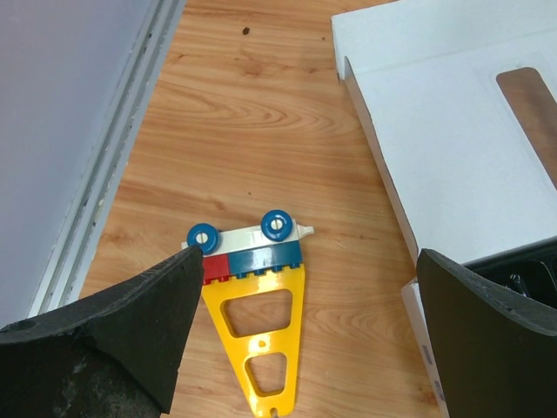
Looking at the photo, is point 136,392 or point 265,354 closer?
point 136,392

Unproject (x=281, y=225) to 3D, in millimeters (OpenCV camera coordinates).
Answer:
(3, 14, 318)

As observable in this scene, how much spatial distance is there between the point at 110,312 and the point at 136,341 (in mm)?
13

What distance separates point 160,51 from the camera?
1.564ft

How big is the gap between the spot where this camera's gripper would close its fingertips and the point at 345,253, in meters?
0.226

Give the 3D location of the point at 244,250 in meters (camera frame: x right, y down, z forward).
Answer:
(-0.029, 0.036, 0.331)

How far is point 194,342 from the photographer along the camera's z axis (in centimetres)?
35.7

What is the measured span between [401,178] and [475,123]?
0.093 metres

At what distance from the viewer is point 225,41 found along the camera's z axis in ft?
1.518

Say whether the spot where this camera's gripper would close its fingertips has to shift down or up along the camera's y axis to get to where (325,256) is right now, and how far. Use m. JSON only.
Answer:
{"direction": "down", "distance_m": 0.028}

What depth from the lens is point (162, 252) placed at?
38.9 cm

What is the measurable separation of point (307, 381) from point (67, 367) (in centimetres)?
30.2

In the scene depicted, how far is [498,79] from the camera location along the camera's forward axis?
1.150 ft

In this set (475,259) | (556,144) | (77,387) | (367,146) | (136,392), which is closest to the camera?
(77,387)

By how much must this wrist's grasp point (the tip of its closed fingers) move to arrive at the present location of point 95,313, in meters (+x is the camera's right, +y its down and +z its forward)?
(-0.052, 0.004, -0.064)

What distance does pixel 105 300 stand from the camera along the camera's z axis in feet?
0.312

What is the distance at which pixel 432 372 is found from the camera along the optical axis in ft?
1.006

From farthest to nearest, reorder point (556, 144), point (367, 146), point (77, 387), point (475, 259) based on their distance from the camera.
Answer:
point (367, 146)
point (556, 144)
point (475, 259)
point (77, 387)

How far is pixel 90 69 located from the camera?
461mm

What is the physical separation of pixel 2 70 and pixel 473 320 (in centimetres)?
42.4

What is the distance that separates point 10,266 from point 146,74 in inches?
10.18

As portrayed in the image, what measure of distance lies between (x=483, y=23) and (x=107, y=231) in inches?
17.06

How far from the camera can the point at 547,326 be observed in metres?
0.071

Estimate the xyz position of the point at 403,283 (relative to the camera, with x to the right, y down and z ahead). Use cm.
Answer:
(12.0, 7.2, 35.2)

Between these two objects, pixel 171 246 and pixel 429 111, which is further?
pixel 171 246

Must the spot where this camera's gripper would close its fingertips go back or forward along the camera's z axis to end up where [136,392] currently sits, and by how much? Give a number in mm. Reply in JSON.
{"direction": "back", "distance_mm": 53}
